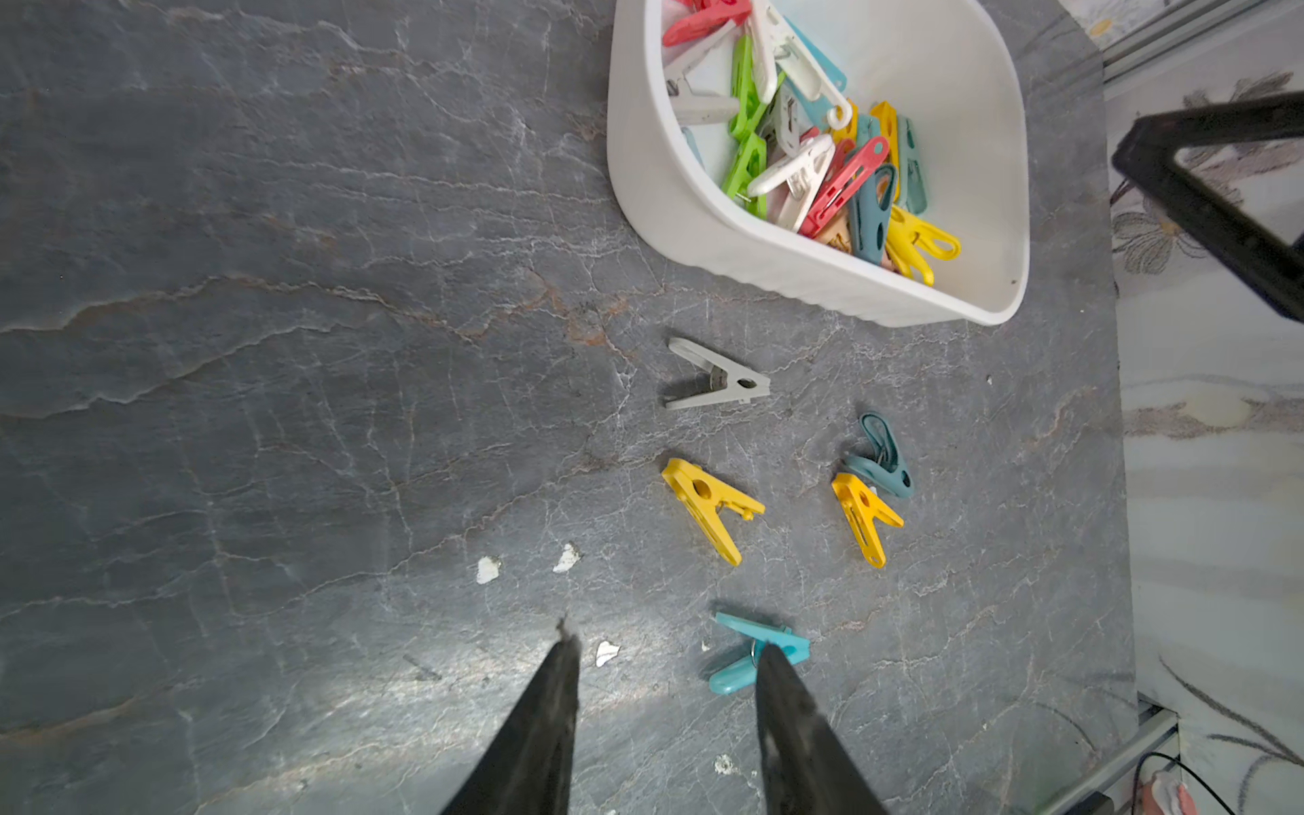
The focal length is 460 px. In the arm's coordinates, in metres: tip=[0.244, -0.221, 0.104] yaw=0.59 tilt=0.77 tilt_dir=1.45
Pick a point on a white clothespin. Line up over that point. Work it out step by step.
White clothespin: pixel (735, 383)
Going straight down, the gripper lands at: (662, 660)
Gap right in the image ≈ 0.089 m
Gap up in the image ≈ 0.068 m
Image right, in the arm's axes = (cos(yaw), sin(yaw)) = (cos(0.59), sin(0.59)) = (0.831, 0.556)
Image up, in the arm's axes = (-sin(yaw), cos(yaw)) = (-0.556, 0.831)
Move = gap right * image right + gap up * image up = 0.089 * (0.831, 0.556) + 0.068 * (-0.556, 0.831) = (0.036, 0.106) m
New position = tip + move = (0.244, -0.221) + (0.036, 0.106) = (0.280, -0.115) m
Distance to move = sqrt(0.036^2 + 0.106^2) = 0.112 m
Lined up before the move (within 0.02 m)? 0.112 >= 0.02, so no
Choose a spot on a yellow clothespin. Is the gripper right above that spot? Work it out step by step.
Yellow clothespin: pixel (703, 494)
Going straight down, the gripper lands at: (662, 660)
Gap right in the image ≈ 0.073 m
Gap up in the image ≈ 0.021 m
Image right, in the arm's axes = (cos(yaw), sin(yaw)) = (cos(0.59), sin(0.59)) = (0.831, 0.556)
Image up, in the arm's axes = (-sin(yaw), cos(yaw)) = (-0.556, 0.831)
Move = gap right * image right + gap up * image up = 0.073 * (0.831, 0.556) + 0.021 * (-0.556, 0.831) = (0.049, 0.058) m
New position = tip + move = (0.244, -0.221) + (0.049, 0.058) = (0.293, -0.163) m
Distance to move = sqrt(0.049^2 + 0.058^2) = 0.076 m
Lined up (within 0.02 m)? 0.076 >= 0.02, so no
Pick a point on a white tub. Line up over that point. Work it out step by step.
White tub: pixel (921, 55)
Going straight down, the gripper lands at: (662, 660)
Gap right in the image ≈ 0.206 m
Gap up in the image ≈ 0.250 m
Image right, in the arm's axes = (cos(yaw), sin(yaw)) = (cos(0.59), sin(0.59)) = (0.831, 0.556)
Image up, in the arm's axes = (-sin(yaw), cos(yaw)) = (-0.556, 0.831)
Move = gap right * image right + gap up * image up = 0.206 * (0.831, 0.556) + 0.250 * (-0.556, 0.831) = (0.032, 0.322) m
New position = tip + move = (0.244, -0.221) + (0.032, 0.322) = (0.276, 0.101) m
Distance to move = sqrt(0.032^2 + 0.322^2) = 0.324 m
Lined up before the move (within 0.02 m)? 0.324 >= 0.02, so no
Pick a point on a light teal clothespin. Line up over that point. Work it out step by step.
Light teal clothespin: pixel (727, 686)
Going straight down, the gripper lands at: (662, 660)
Gap right in the image ≈ 0.084 m
Gap up in the image ≈ -0.060 m
Image right, in the arm's axes = (cos(yaw), sin(yaw)) = (cos(0.59), sin(0.59)) = (0.831, 0.556)
Image up, in the arm's axes = (-sin(yaw), cos(yaw)) = (-0.556, 0.831)
Move = gap right * image right + gap up * image up = 0.084 * (0.831, 0.556) + (-0.060) * (-0.556, 0.831) = (0.103, -0.003) m
New position = tip + move = (0.244, -0.221) + (0.103, -0.003) = (0.347, -0.224) m
Distance to move = sqrt(0.103^2 + (-0.003)^2) = 0.103 m
Lined up before the move (within 0.02 m)? 0.103 >= 0.02, so no
